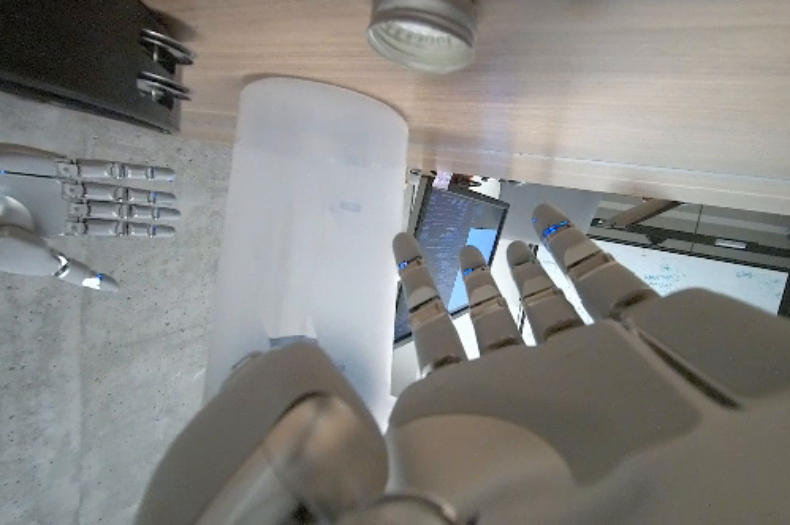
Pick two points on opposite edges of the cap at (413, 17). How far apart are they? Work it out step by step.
Real size: about 3.5 cm
Edge pixels: (371, 11), (477, 28)
Size in pixels = sqrt((477 - 371)^2 + (28 - 11)^2) = 107 px
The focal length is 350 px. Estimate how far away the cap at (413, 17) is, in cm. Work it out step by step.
Distance from the camera = focal length * real size / size in pixels = 350 * 3.5 / 107 = 11.4 cm
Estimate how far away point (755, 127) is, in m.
0.190
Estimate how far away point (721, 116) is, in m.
0.183
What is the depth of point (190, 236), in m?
1.016
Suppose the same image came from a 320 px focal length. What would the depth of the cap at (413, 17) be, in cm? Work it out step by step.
Distance from the camera = focal length * real size / size in pixels = 320 * 3.5 / 107 = 10.5 cm
